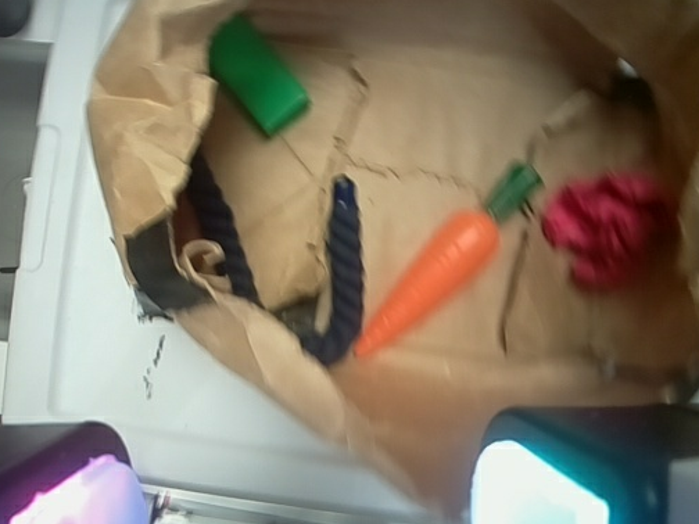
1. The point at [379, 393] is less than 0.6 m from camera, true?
Yep
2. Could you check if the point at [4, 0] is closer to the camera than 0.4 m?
Yep
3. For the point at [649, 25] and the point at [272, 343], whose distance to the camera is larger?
point at [649, 25]
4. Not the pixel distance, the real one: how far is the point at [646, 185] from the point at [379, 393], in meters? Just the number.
0.162
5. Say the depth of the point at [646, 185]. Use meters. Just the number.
0.223
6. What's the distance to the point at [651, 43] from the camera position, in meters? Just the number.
0.205
